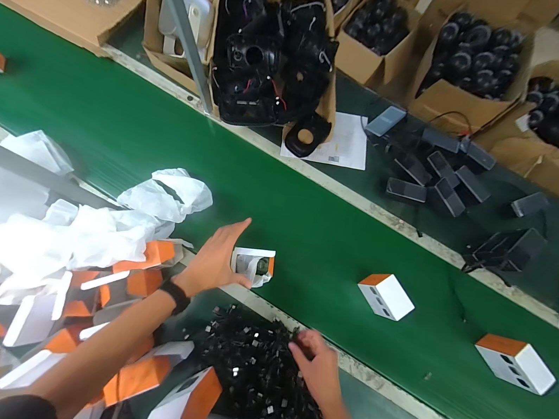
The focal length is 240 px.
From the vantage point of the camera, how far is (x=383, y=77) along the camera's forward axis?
61.24 inches

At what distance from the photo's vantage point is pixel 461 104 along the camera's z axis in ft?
4.284

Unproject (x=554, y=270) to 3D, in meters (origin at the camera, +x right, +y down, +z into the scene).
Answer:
(0.934, 0.209, 0.803)

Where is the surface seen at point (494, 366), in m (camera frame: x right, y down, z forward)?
(0.603, 0.440, 0.664)

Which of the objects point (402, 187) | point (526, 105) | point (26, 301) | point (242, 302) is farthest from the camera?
point (526, 105)

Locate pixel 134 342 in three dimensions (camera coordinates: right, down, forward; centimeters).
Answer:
(-22.6, 20.9, 37.0)

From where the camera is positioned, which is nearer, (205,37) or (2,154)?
(2,154)

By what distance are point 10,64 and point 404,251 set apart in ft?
4.779

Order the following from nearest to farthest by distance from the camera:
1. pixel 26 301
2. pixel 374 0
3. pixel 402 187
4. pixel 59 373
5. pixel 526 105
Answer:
1. pixel 59 373
2. pixel 26 301
3. pixel 402 187
4. pixel 526 105
5. pixel 374 0

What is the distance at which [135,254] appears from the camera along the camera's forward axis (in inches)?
21.56

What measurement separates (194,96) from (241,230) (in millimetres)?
583

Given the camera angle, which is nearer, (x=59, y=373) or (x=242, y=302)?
(x=59, y=373)

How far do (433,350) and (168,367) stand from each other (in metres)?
0.732

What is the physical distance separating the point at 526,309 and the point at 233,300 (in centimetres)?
87.5

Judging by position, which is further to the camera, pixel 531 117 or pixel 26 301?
pixel 531 117

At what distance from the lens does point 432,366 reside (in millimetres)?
707

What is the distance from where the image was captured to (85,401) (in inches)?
12.33

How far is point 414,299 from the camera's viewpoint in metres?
0.773

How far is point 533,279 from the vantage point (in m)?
0.804

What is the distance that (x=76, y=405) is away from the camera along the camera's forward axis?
0.989 feet

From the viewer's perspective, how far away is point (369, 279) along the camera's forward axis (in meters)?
0.670

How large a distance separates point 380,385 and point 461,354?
26.2 centimetres

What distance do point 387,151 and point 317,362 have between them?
0.677 m
